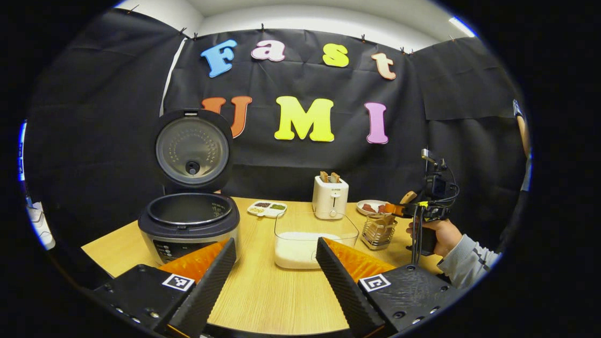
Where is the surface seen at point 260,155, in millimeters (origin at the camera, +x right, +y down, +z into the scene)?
(-222, -86, 926)

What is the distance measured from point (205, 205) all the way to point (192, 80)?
3.137 feet

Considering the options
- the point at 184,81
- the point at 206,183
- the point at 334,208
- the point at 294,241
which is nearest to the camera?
the point at 294,241

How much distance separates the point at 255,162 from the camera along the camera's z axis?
3.043ft

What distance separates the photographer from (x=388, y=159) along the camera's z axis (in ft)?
3.02

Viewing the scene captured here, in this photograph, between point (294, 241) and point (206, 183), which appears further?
point (206, 183)

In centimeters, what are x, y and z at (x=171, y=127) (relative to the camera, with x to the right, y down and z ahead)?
(-30.6, -11.3, 31.7)

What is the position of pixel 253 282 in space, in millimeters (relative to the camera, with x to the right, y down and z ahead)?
(-87, 265, 269)

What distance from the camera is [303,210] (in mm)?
748

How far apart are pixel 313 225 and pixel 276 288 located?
0.34 m

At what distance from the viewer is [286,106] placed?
91.1cm

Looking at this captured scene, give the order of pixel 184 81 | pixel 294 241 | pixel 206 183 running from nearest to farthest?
pixel 294 241
pixel 206 183
pixel 184 81

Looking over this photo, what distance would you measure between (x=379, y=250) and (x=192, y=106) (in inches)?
47.11

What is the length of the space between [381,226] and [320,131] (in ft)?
2.25

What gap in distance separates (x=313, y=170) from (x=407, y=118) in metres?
0.70

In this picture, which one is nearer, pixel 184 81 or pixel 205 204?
pixel 205 204

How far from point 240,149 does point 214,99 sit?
392 mm

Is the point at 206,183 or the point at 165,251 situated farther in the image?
the point at 206,183

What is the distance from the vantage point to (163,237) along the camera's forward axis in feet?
0.62

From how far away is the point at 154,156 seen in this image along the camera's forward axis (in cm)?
31.5

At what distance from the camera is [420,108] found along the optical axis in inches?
33.04

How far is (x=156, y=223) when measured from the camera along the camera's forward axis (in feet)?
0.69

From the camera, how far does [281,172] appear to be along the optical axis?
94.4 centimetres
